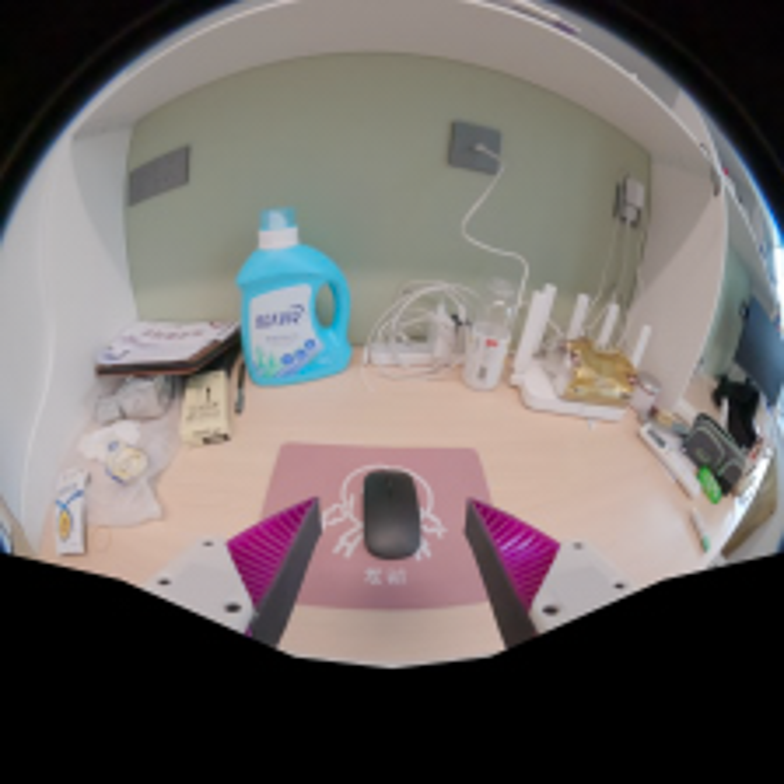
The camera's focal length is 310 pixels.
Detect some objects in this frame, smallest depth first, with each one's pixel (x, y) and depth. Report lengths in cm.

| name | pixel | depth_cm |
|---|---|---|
| pink mouse pad | [446, 572] | 26.1 |
| black computer mouse | [390, 498] | 30.6 |
| beige tissue pack | [204, 411] | 37.6 |
| stacked notebook | [145, 348] | 42.0 |
| blue detergent bottle | [281, 337] | 43.6 |
| gold foil package | [589, 376] | 43.6 |
| clear plastic bottle | [488, 344] | 45.0 |
| white power strip | [414, 355] | 54.2 |

